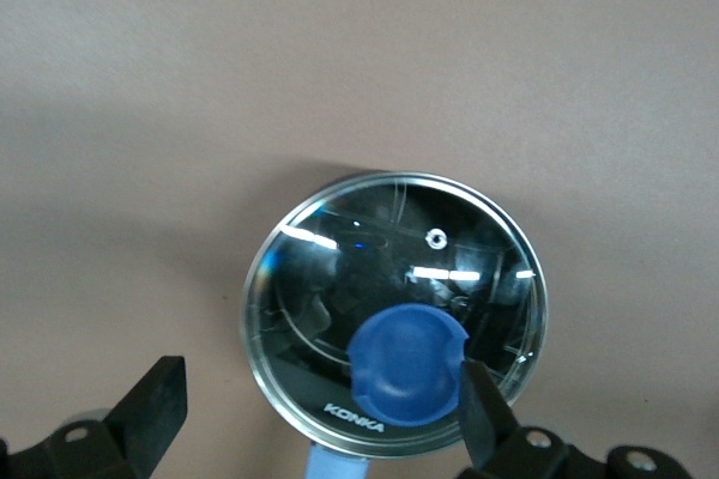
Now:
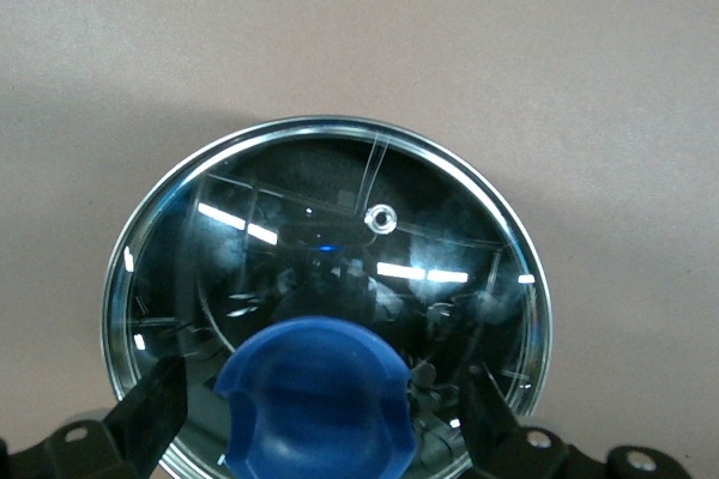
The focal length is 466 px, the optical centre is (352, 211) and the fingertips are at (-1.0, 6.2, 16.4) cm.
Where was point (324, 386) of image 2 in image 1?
[413, 349]
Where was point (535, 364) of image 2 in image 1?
[533, 337]
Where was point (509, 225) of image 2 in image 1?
[517, 239]
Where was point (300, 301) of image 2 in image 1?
[386, 295]
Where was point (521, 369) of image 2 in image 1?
[523, 343]
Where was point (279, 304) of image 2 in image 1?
[372, 299]
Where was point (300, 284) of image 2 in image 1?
[384, 284]
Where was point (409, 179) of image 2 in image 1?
[451, 210]
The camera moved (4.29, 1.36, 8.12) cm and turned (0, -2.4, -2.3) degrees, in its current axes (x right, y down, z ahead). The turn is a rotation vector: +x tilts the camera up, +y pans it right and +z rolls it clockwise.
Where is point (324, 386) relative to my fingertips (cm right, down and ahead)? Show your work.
Match in image 1: (413, 349)
Lens distortion: small
With the camera's turn undone = (413, 349) rotated by (0, 2.4, 2.3) degrees = (427, 353)
Disparity in x = 427 - 324 = 103 px
Pixels from centre = 427 - 352 = 75 px
Depth = (focal length · move right - pixels from centre · move ahead) / disparity = (466 · 4.29 - 75 · 8.12) / 103 = (1999.14 - 609) / 103 = 1390.14 / 103 = 13.5 cm
Right of the camera = (x - centre x) · depth / focal length = (324 - 352) · 13.5 / 466 = -0.8 cm
Down from the camera = (y - centre y) · depth / focal length = (386 - 211) · 13.5 / 466 = 5.1 cm
From the fingertips = (right, down, depth) - fingertips = (-0.8, 5.1, 13.5) - (-1.0, 6.2, 16.4) = (0.2, -1.1, -2.9) cm
Between the fingers? maybe
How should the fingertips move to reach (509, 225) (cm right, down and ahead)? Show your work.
Match in image 1: (517, 239)
Lens distortion: small
With the camera's turn undone = (517, 239) rotated by (0, 2.4, 2.3) degrees = (538, 247)
Disparity in x = 538 - 509 = 29 px
Pixels from centre = 538 - 352 = 186 px
Depth = (focal length · move right - pixels from centre · move ahead) / disparity = (466 · 4.29 - 186 · 8.12) / 29 = (1999.14 - 1510.32) / 29 = 488.82 / 29 = 16.9 cm
Right of the camera = (x - centre x) · depth / focal length = (509 - 352) · 16.9 / 466 = 5.7 cm
Down from the camera = (y - centre y) · depth / focal length = (225 - 211) · 16.9 / 466 = 0.5 cm
From the fingertips = (right, down, depth) - fingertips = (5.7, 0.5, 16.9) - (-1.0, 6.2, 16.4) = (6.7, -5.7, 0.5) cm
Between the fingers? no
